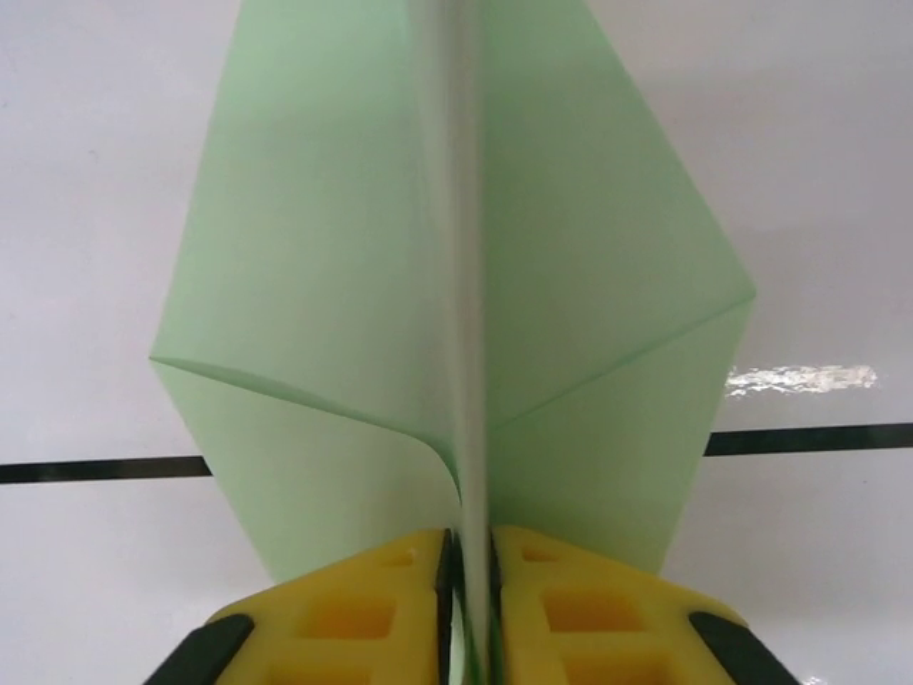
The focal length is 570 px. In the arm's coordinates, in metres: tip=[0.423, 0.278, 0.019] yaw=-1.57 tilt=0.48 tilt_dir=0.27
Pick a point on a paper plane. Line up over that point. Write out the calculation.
Paper plane: at (328, 286)
Spot straight below the gripper: (469, 554)
Offset right in the image ≈ -0.023 m
Offset up in the image ≈ 0.045 m
Image right, in the arm's axes = (cos(yaw), sin(yaw)) = (cos(-1.57), sin(-1.57)) = (0.001, -1.000)
Image up, in the arm's axes = (-sin(yaw), cos(yaw)) = (1.000, 0.001)
Move = offset right × image right + offset up × image up = -0.023 × (0.001, -1.000) + 0.045 × (1.000, 0.001) = (0.045, 0.023) m
New position = tip + move = (0.423, 0.278) + (0.045, 0.023) = (0.468, 0.301) m
Distance to move = √(0.045² + 0.023²) = 0.051 m
Lined up before the move (within 0.02 m)? 0.051 ≥ 0.02, so no
